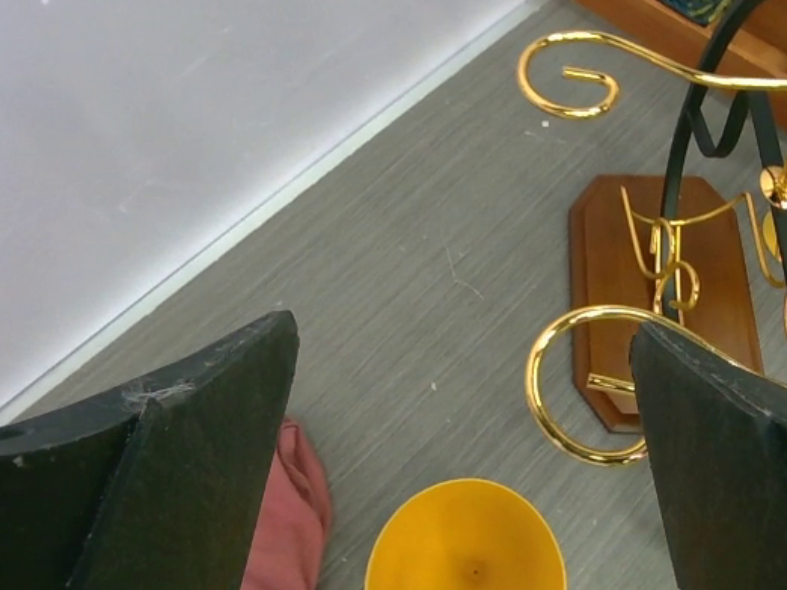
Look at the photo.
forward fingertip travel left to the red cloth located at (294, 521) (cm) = 3.0
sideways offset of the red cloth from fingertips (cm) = left 11.4
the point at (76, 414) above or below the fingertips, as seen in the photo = below
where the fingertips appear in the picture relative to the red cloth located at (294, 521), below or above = above
